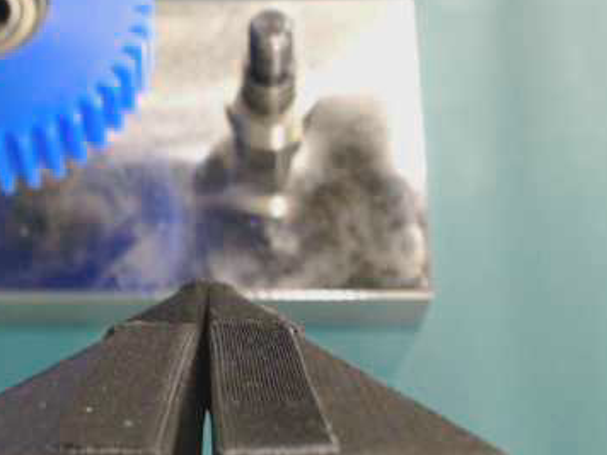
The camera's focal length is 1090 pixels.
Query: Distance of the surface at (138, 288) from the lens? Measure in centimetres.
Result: about 29.5 cm
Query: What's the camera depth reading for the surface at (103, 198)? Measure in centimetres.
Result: about 30.6 cm
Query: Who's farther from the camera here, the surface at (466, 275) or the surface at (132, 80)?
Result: the surface at (466, 275)
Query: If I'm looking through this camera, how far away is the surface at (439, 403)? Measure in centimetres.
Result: about 30.7 cm
